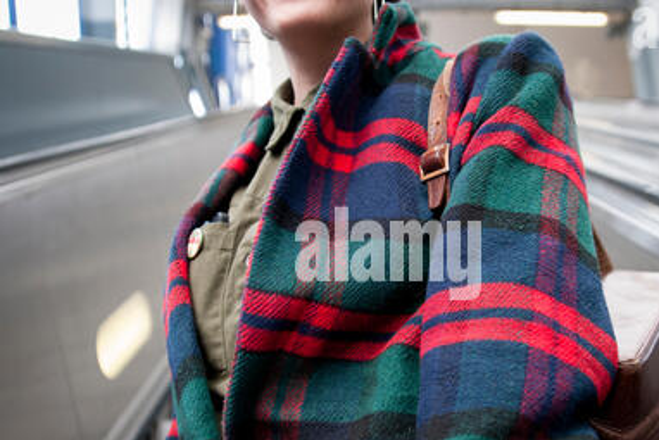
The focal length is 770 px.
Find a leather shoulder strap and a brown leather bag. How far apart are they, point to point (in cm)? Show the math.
Leather shoulder strap: pixel (442, 159), depth ≈ 63.3 cm
Brown leather bag: pixel (642, 378), depth ≈ 60.6 cm
Offset across the image ≈ 23.4 cm
Depth offset = 63.3 - 60.6 = 2.7 cm
Distance = √(offset across the image² + depth offset²) = √(23.4² + 2.7²) = 23.6 cm
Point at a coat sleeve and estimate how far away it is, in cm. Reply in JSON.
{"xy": [516, 302], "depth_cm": 56.8}
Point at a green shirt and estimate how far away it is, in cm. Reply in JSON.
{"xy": [235, 245], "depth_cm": 74.5}
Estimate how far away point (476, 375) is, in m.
0.552
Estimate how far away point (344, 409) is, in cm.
63.3
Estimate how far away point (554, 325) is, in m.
0.565
